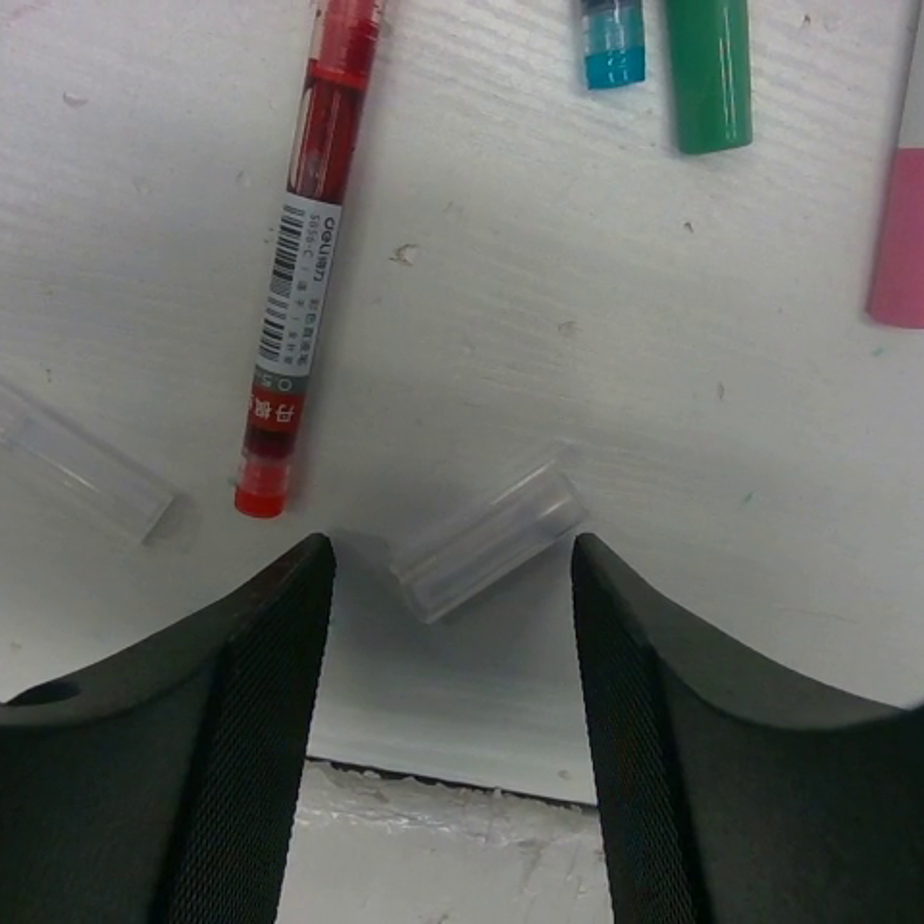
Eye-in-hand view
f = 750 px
the thin red pen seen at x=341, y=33 offset left or right of the fingertips: left: 1.3 centimeters
the thin red pen approach-axis distance ahead of gripper: 4.3 centimeters
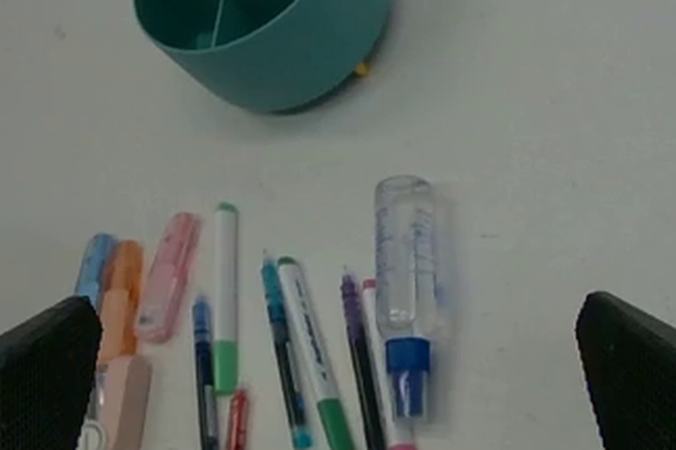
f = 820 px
the pink case seen at x=165, y=284 offset left or right of the fingertips: left: 11.2 centimeters
the pink case seen at x=165, y=284 approach-axis distance ahead of gripper: 20.3 centimeters
